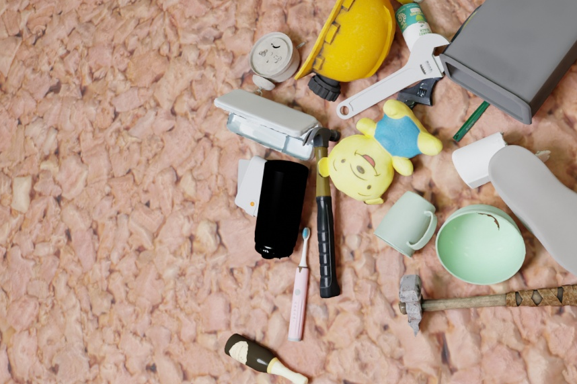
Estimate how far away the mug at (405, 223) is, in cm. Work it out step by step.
Edges: (428, 201), (392, 247)
Real span across the view ≈ 10.7 cm
Apparent span = sqrt((428 - 392)^2 + (247 - 201)^2) = 58 px
Focal length ≈ 620 px
Distance = focal length * real span / apparent span = 620 * 10.7 / 58 = 114.4 cm
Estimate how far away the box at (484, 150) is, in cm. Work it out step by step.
Edges: (464, 182), (547, 150)
Real span across the view ≈ 15.9 cm
Apparent span = sqrt((547 - 464)^2 + (182 - 150)^2) = 89 px
Distance = focal length * real span / apparent span = 620 * 15.9 / 89 = 110.8 cm
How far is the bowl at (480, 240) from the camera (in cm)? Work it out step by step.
Edges: (435, 245), (525, 245)
Real span across the view ≈ 15.7 cm
Apparent span = 525 - 435 = 90 px
Distance = focal length * real span / apparent span = 620 * 15.7 / 90 = 108.2 cm
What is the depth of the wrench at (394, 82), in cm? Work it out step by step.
Edges: (342, 119), (443, 36)
Real span across the view ≈ 25.6 cm
Apparent span = sqrt((443 - 342)^2 + (119 - 36)^2) = 131 px
Distance = focal length * real span / apparent span = 620 * 25.6 / 131 = 121.2 cm
